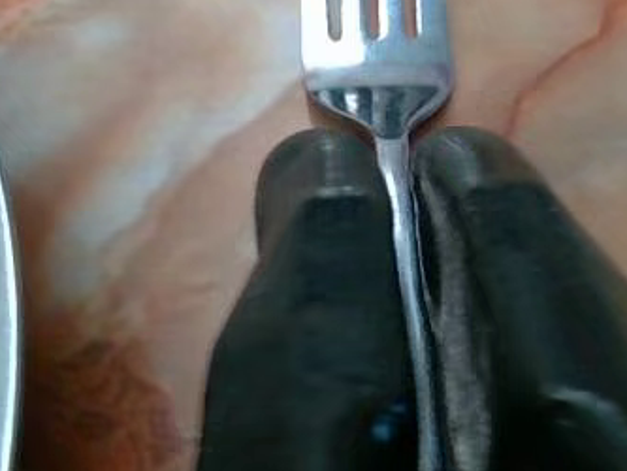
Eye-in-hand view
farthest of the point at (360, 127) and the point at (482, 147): The point at (360, 127)
